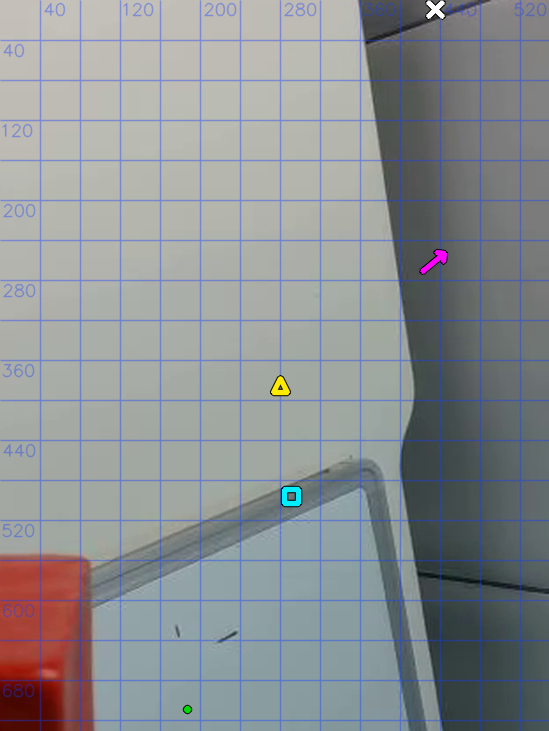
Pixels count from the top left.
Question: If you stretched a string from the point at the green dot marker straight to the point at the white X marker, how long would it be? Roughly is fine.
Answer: That's roughly 49 cm.

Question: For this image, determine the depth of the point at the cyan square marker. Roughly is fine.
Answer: About 66 cm.

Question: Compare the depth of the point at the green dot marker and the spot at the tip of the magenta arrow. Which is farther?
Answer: My answer is the spot at the tip of the magenta arrow.

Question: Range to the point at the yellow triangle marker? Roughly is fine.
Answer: Its depth is about 67 cm.

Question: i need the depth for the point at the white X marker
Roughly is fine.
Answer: About 76 cm from the camera.

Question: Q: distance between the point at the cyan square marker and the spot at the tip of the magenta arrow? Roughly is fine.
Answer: Somewhere around 23 cm.

